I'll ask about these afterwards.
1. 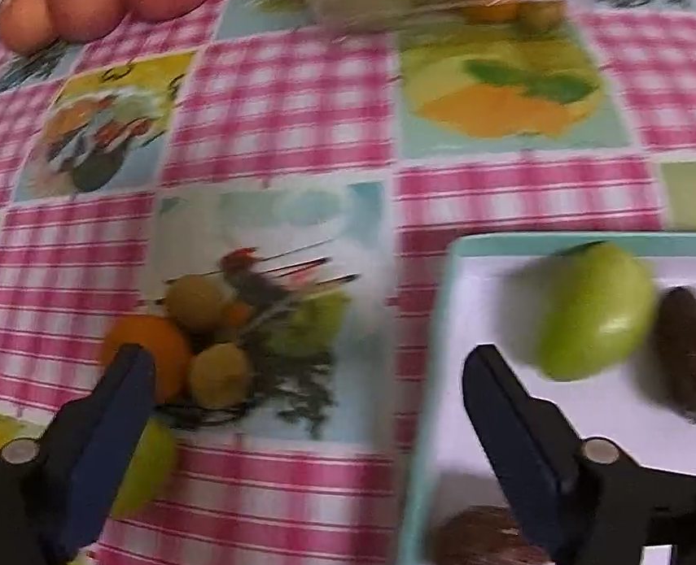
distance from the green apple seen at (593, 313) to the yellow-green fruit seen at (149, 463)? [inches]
6.4 in
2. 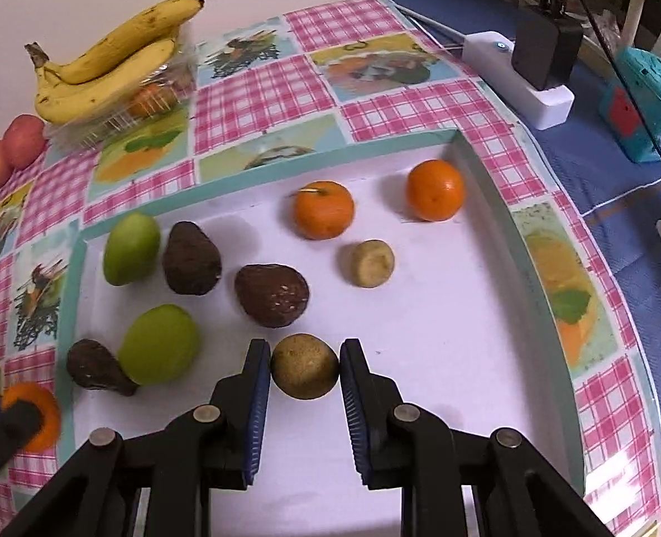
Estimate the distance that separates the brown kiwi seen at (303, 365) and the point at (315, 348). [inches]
0.3 in
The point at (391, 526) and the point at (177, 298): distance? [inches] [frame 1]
4.9 in
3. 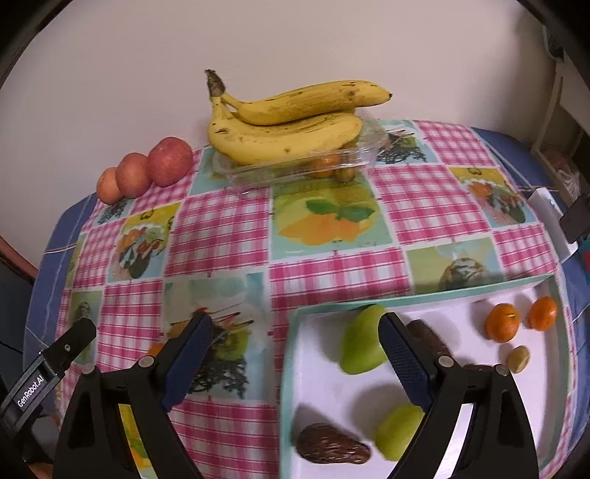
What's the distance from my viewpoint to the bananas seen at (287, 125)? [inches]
9.1 in
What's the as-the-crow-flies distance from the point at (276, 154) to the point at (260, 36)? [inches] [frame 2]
8.9 in
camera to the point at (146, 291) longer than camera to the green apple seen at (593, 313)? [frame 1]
Yes
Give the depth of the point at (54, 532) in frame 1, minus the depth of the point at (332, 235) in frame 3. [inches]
-5.8 in
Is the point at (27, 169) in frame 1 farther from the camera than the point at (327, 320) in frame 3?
Yes
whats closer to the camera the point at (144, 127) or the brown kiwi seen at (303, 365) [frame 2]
The brown kiwi seen at (303, 365)
